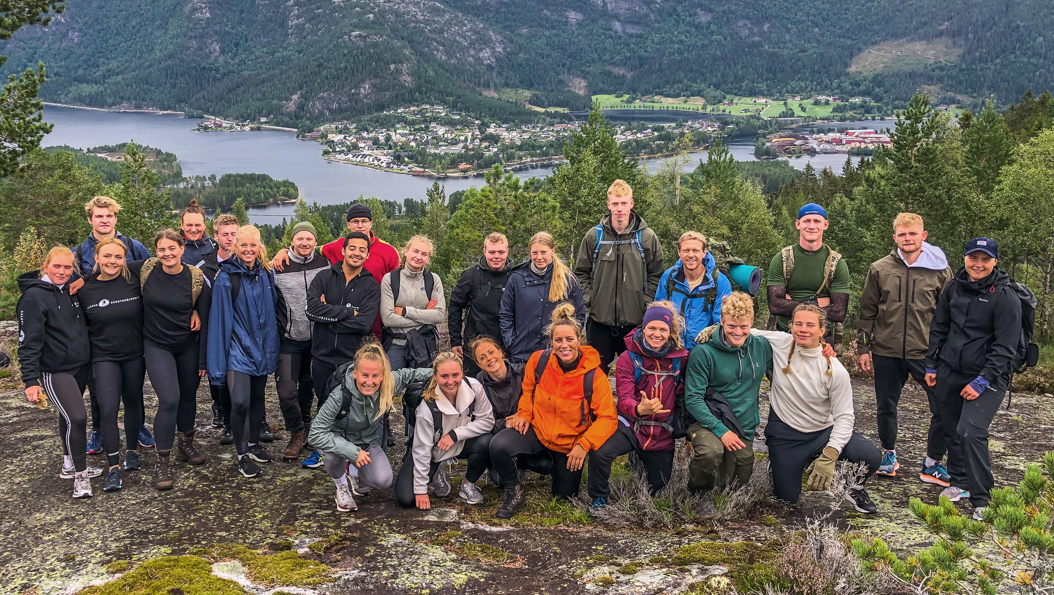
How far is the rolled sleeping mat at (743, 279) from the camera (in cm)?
565.6
